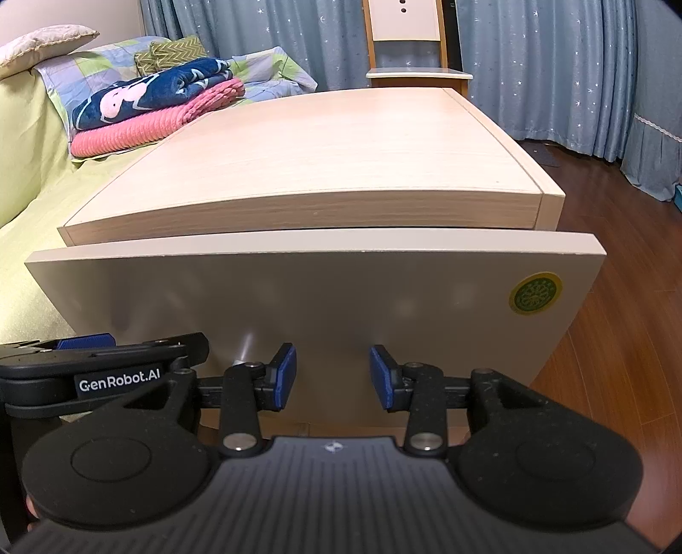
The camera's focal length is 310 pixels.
Q: Tell me the depth offset from the spot at 434,330 to the spot at 379,186.
Options: 2.6 cm | 0.4 cm | 0.8 cm | 1.4 cm
A: 2.6 cm
Q: Camera distance of the spot at 479,278?
Options: 3.2 cm | 1.7 cm | 11.6 cm | 6.1 cm
A: 11.6 cm
Q: the depth at the spot at 176,399?
Options: 7.0 cm | 10.9 cm
A: 7.0 cm
